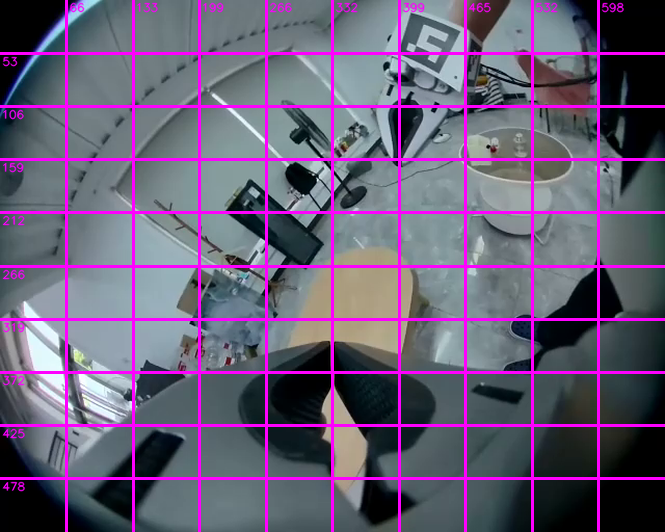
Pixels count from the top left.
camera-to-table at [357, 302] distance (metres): 0.60
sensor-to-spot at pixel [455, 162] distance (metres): 1.20
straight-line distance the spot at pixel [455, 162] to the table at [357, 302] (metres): 1.79
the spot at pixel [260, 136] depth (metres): 1.78
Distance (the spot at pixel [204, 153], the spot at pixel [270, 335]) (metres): 2.46
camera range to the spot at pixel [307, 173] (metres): 2.17
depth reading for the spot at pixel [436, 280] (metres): 0.86
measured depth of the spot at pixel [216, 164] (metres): 1.59
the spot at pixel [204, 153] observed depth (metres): 1.45
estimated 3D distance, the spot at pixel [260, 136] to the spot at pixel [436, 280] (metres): 2.72
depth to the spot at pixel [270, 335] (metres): 1.65
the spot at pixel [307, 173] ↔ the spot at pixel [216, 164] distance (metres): 1.28
